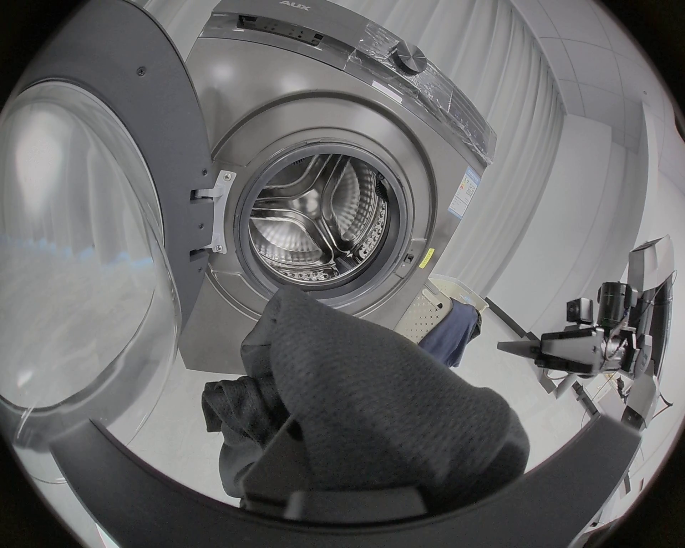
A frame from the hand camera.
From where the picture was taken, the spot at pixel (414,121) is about 0.237 meters away.
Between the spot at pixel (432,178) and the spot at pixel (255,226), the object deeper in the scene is the spot at pixel (255,226).
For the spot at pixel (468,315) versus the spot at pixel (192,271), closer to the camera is the spot at pixel (192,271).
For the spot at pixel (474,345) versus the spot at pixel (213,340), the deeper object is the spot at pixel (474,345).
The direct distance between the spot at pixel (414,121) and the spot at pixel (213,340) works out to 0.587 meters.
